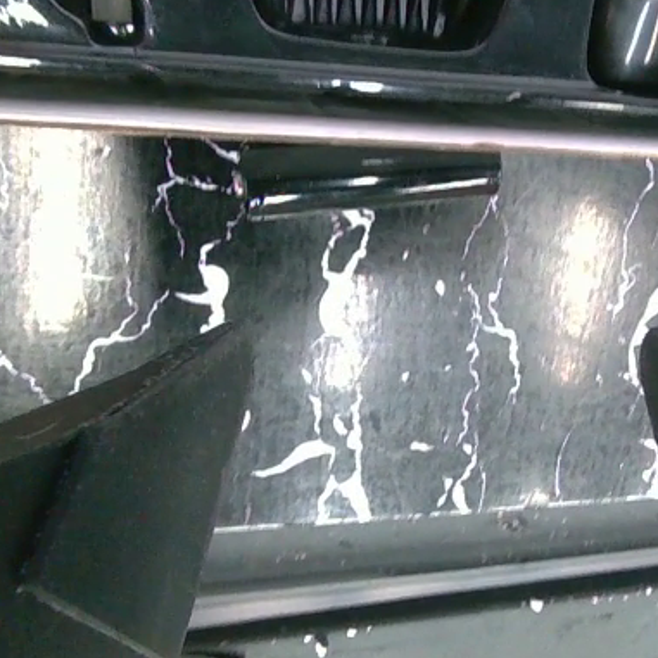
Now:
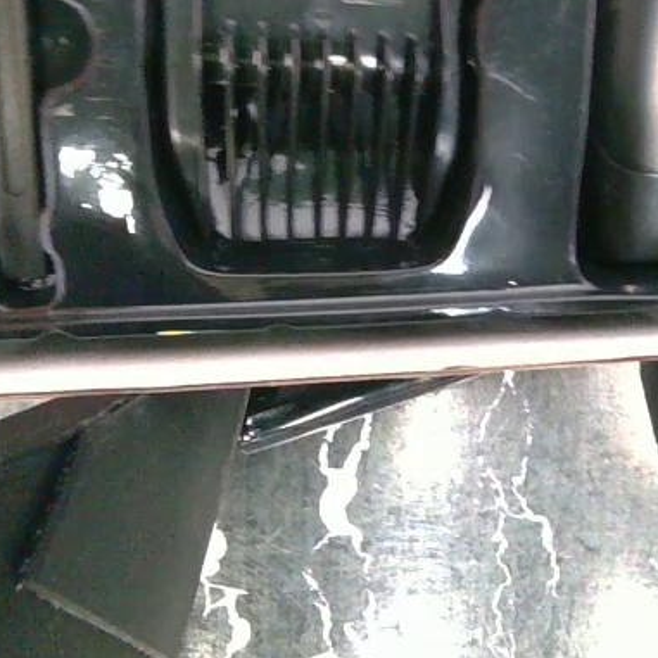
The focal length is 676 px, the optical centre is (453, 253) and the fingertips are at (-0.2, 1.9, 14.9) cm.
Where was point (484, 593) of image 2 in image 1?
[456, 395]
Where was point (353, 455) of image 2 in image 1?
[351, 261]
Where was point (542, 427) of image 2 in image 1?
[518, 249]
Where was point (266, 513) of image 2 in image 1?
[271, 310]
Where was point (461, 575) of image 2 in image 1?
[437, 378]
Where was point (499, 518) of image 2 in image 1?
[474, 330]
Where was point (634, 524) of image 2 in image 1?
[585, 343]
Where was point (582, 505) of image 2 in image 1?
[546, 323]
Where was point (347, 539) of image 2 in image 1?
[341, 339]
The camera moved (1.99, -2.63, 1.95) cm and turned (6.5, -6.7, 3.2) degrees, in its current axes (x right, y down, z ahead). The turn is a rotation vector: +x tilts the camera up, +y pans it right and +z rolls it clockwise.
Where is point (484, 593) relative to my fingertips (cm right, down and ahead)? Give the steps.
Match in image 1: (456, 395)
Lens distortion: small
Corrected for the turn = (456, 395) rotated by (-6.5, 6.7, -3.2) degrees = (547, 476)
Parallax in y = 476 - 593 = -117 px
Pixels from centre = 476 - 253 = 223 px
Depth = (focal length * move down - pixels from centre * move ahead) / parallax = (676 * (-2.63) - 223 * 1.95) / (-117) = (-1777.88 - 434.85) / (-117) = -2212.73 / (-117) = 18.9 cm
Right of the camera = (x - centre x) * depth / focal length = (484 - 453) * 18.9 / 676 = 0.9 cm
Down from the camera = (y - centre y) * depth / focal length = (593 - 253) * 18.9 / 676 = 9.5 cm
From the fingertips = (right, down, depth) - fingertips = (0.9, 9.5, 18.9) - (-0.2, 1.9, 14.9) = (1.1, 7.6, 4.0) cm
Would the fingertips close on that exact spot? no
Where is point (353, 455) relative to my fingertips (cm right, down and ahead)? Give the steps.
Match in image 1: (351, 261)
Lens distortion: small
Corrected for the turn = (351, 261) rotated by (-6.5, 6.7, -3.2) degrees = (433, 341)
Parallax in y = 341 - 455 = -114 px
Pixels from centre = 341 - 253 = 88 px
Depth = (focal length * move down - pixels from centre * move ahead) / parallax = (676 * (-2.63) - 88 * 1.95) / (-114) = (-1777.88 - 171.6) / (-114) = -1949.48 / (-114) = 17.1 cm
Right of the camera = (x - centre x) * depth / focal length = (353 - 453) * 17.1 / 676 = -2.5 cm
Down from the camera = (y - centre y) * depth / focal length = (455 - 253) * 17.1 / 676 = 5.1 cm
From the fingertips = (right, down, depth) - fingertips = (-2.5, 5.1, 17.1) - (-0.2, 1.9, 14.9) = (-2.3, 3.2, 2.2) cm
Would the fingertips close on that exact spot? no
